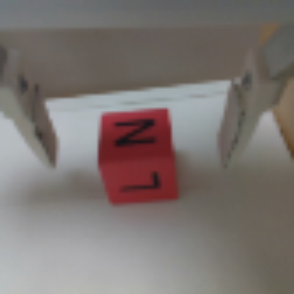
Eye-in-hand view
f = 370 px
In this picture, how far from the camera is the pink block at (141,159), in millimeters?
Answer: About 154 millimeters from the camera.
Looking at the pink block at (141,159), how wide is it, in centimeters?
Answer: I'd estimate 3 centimeters.
